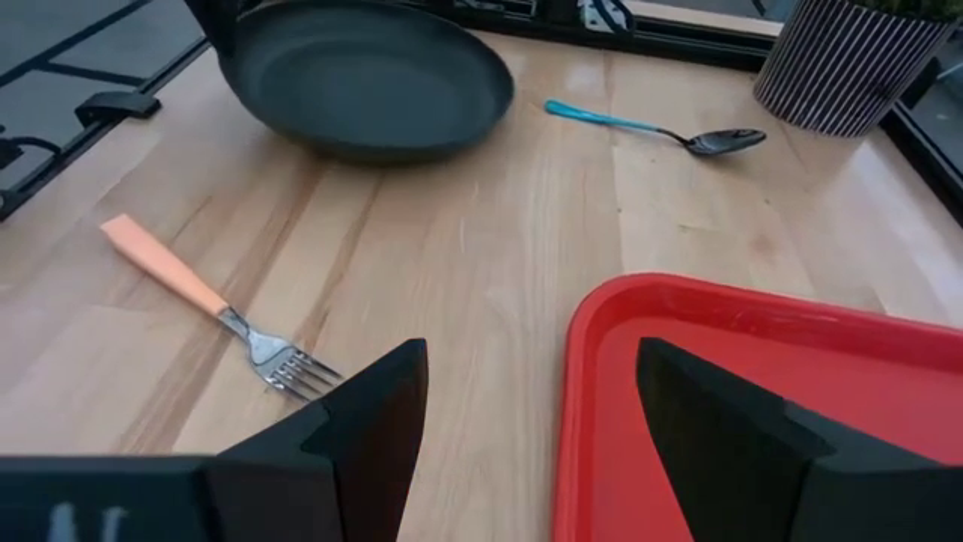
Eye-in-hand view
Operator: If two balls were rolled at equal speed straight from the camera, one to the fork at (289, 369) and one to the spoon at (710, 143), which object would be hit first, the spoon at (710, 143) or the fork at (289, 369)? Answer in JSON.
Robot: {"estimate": "the fork"}
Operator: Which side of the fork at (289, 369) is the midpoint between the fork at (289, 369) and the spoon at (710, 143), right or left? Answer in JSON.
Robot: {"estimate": "right"}
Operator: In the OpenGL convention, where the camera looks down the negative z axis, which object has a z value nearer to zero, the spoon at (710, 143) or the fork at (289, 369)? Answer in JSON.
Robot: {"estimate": "the fork"}
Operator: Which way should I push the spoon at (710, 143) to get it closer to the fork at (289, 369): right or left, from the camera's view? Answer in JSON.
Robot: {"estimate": "left"}
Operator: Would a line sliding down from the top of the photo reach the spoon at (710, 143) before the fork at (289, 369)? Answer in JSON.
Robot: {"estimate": "yes"}
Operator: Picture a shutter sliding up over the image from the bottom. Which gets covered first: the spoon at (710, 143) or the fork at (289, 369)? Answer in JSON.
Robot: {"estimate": "the fork"}
